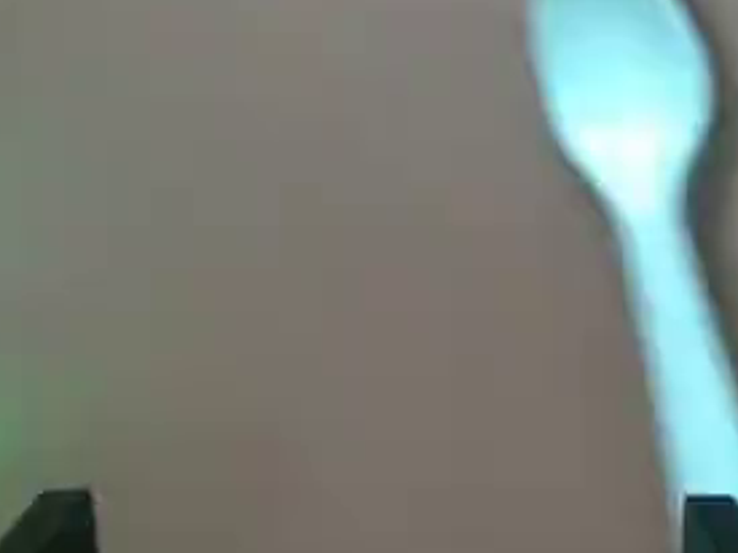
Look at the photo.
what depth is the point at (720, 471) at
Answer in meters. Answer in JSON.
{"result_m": 0.218}
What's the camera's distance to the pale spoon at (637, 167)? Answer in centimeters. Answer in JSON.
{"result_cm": 20.3}
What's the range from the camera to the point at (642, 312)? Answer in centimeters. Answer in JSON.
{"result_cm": 21.8}
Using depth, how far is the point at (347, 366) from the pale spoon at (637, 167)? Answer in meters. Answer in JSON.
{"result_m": 0.110}
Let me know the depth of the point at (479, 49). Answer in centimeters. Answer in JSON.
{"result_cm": 22.3}
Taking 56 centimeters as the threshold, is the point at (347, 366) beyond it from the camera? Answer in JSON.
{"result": false}
